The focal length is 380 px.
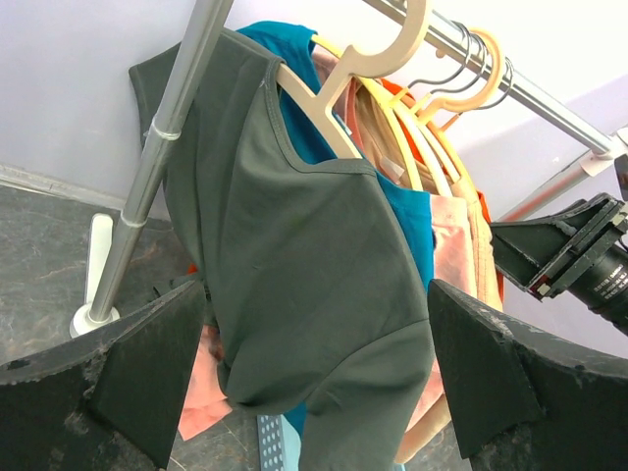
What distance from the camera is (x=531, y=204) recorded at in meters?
0.526

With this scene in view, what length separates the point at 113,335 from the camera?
0.301 feet

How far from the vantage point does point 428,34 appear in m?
0.268

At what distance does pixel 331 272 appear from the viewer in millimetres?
302

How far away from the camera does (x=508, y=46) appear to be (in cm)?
57.1

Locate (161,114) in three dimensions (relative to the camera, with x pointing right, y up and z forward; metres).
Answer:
(-0.117, 0.089, 0.280)

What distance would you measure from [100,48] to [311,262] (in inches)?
15.71

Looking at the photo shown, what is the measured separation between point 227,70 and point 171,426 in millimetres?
333

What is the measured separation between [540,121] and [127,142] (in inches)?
28.91

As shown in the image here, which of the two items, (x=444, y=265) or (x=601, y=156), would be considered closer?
(x=444, y=265)

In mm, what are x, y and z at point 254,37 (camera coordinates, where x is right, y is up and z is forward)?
(-63, 189, 365)

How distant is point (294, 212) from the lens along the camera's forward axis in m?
0.320

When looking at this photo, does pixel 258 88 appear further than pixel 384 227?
Yes

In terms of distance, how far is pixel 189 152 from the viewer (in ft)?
1.436

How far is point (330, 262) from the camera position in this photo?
0.304 metres

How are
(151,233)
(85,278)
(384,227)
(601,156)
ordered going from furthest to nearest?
1. (151,233)
2. (85,278)
3. (601,156)
4. (384,227)

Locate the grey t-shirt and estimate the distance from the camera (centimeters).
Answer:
[295,255], 33.3 centimeters

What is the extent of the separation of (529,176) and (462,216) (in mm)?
686
